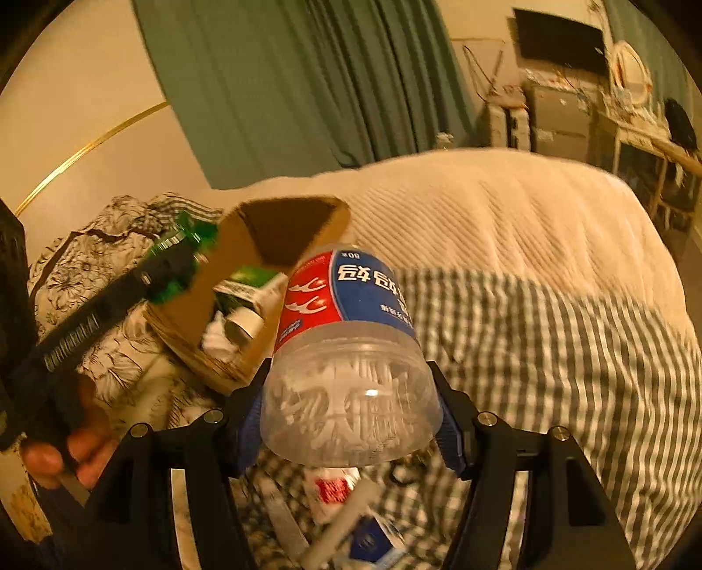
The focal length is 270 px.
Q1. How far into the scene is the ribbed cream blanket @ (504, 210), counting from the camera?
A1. 38.1 cm

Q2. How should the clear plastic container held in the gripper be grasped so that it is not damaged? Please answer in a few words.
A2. Gently, around its sides, without squeezing hard.

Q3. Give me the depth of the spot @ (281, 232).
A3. 46.2 cm

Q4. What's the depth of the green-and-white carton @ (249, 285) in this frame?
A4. 37.5 cm

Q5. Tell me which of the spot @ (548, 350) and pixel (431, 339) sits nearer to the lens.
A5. The spot @ (548, 350)

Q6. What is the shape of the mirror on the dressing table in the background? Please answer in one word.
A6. Oval

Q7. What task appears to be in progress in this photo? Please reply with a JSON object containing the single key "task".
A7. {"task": "picking up small items from the bed and placing them in a box"}

